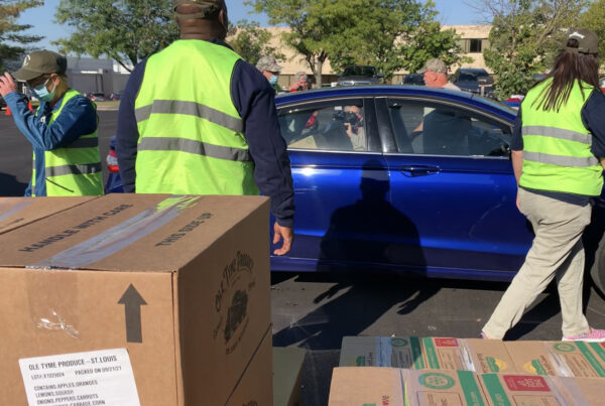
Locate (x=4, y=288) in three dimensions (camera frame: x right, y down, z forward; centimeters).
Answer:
(-58, 17, 112)

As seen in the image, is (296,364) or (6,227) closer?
(6,227)

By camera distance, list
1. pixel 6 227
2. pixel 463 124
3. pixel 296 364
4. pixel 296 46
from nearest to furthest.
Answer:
pixel 6 227 → pixel 296 364 → pixel 463 124 → pixel 296 46

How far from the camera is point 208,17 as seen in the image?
230cm

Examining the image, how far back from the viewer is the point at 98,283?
3.62 feet

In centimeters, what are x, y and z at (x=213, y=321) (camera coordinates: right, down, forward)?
(-20, 26, 128)

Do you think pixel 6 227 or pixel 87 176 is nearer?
pixel 6 227

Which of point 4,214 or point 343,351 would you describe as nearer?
point 4,214

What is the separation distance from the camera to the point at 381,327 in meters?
3.78

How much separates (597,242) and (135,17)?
4805 cm

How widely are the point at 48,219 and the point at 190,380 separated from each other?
1.97 ft

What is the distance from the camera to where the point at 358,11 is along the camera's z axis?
30875mm

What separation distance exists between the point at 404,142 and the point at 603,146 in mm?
1350

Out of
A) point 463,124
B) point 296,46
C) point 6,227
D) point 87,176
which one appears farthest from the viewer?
point 296,46

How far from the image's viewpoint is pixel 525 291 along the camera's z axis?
3.31m

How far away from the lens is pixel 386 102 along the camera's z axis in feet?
13.4

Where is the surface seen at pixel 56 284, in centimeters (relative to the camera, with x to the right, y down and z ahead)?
(-47, 16, 111)

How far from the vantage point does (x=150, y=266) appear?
1.11 meters

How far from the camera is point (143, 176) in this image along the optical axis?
2305 mm

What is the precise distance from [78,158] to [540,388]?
2.73 metres

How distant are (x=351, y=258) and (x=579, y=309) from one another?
1.44m

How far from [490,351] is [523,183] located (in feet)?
4.50

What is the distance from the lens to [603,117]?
2.93 metres
